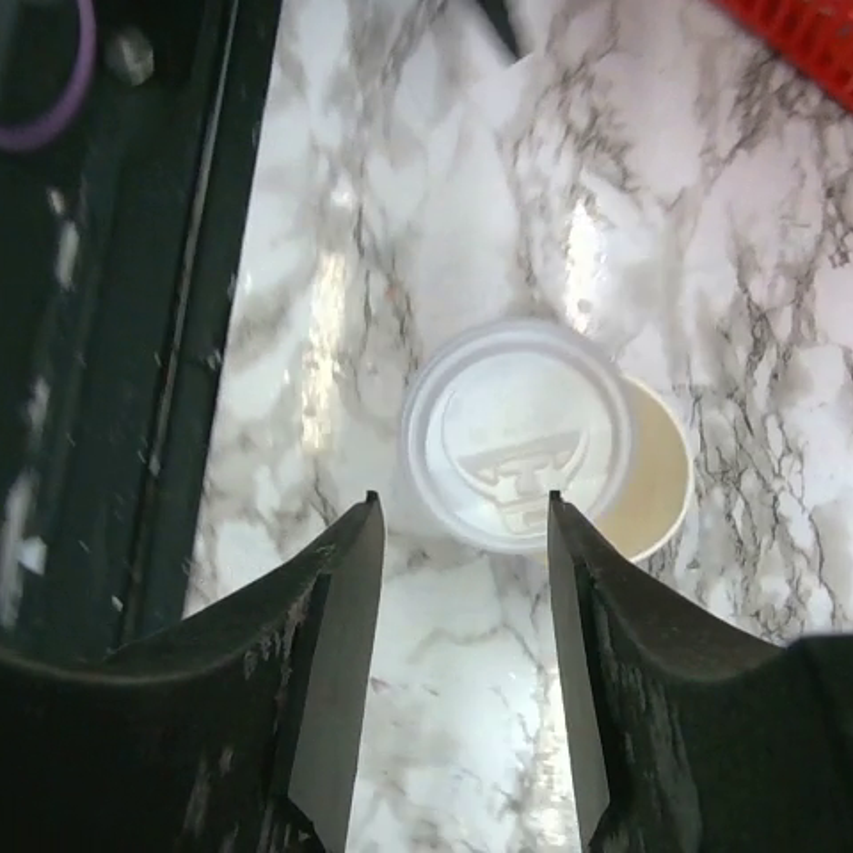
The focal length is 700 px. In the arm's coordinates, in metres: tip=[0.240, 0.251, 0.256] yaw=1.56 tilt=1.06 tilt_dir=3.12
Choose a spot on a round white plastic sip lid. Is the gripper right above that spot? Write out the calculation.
Round white plastic sip lid: at (516, 413)
Spot straight below the gripper: (473, 541)
Error right in the image ≈ 0.017 m
Error up in the image ≈ 0.051 m
Image right, in the arm's axes = (cos(yaw), sin(yaw)) = (cos(1.56), sin(1.56)) = (0.011, 1.000)
Image up, in the arm's axes = (-sin(yaw), cos(yaw)) = (-1.000, 0.011)
Move = error right · image right + error up · image up = 0.017 · (0.011, 1.000) + 0.051 · (-1.000, 0.011) = (-0.051, 0.018) m
Target = tip + move = (0.240, 0.251) + (-0.051, 0.018) = (0.189, 0.269) m
Distance to move = √((-0.051)² + 0.018²) = 0.054 m
Lined up (within 0.02 m)? 0.054 ≥ 0.02, so no
